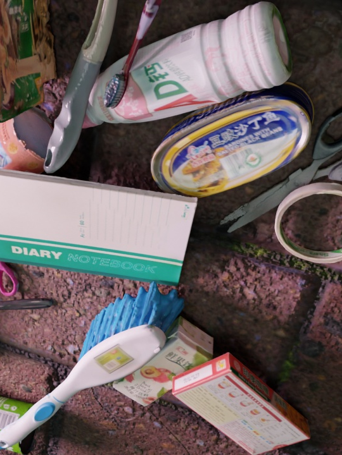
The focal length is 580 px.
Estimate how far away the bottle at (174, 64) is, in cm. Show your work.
Edge pixels: (88, 99), (287, 39)
Actual size ≈ 18.3 cm
Apparent size = √((287 - 88)² + (99 - 39)²) = 208 px
Distance from the camera = focal length · actual size / apparent size = 580 · 18.3 / 208 = 51.0 cm
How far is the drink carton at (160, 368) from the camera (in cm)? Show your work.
Edge pixels: (132, 399), (201, 330)
Actual size ≈ 11.5 cm
Apparent size = √((201 - 132)² + (399 - 330)²) = 98 px
Distance from the camera = focal length · actual size / apparent size = 580 · 11.5 / 98 = 68.1 cm
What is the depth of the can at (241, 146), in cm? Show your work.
Edge pixels: (150, 169), (313, 112)
Actual size ≈ 15.7 cm
Apparent size = √((313 - 150)² + (169 - 112)²) = 173 px
Distance from the camera = focal length · actual size / apparent size = 580 · 15.7 / 173 = 52.6 cm
